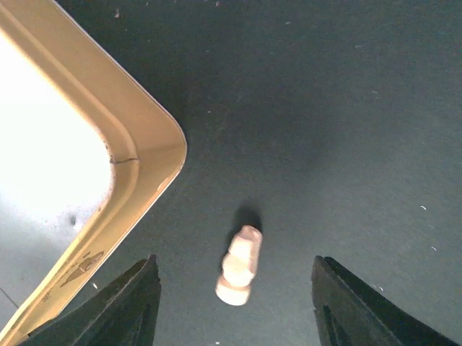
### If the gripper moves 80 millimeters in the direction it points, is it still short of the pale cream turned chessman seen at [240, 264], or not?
No

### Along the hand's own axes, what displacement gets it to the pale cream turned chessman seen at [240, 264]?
Right by 2 millimeters; down by 28 millimeters; forward by 33 millimeters

